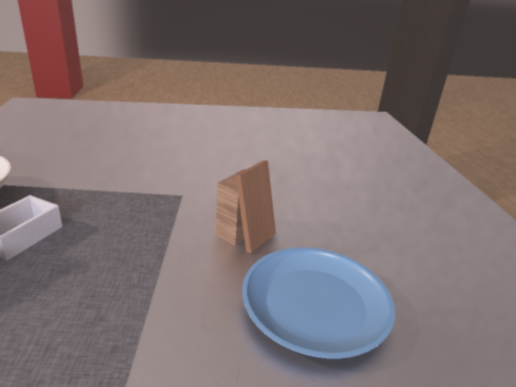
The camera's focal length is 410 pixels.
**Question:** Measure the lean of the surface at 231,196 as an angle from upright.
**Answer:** 1°

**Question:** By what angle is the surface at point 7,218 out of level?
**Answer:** 90°

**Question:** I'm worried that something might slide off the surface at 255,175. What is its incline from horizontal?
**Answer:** 76°

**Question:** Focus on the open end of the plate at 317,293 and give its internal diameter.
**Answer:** 14.6 centimeters

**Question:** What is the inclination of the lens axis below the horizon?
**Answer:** 29°

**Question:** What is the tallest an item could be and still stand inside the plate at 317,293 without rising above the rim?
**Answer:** 1.3 centimeters

